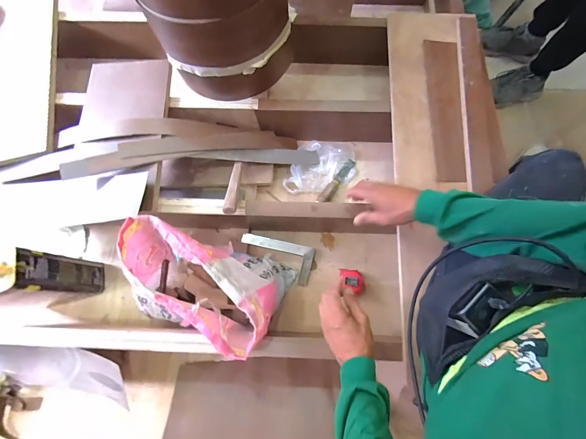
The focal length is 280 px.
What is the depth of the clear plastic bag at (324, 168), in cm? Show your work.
Opposite edges: (291, 194), (344, 143)
Actual size ≈ 22.1 cm
Size in the image = √((344 - 291)² + (194 - 143)²) = 74 px
Distance = focal length × actual size / size in the image = 280 × 22.1 / 74 = 83.6 cm
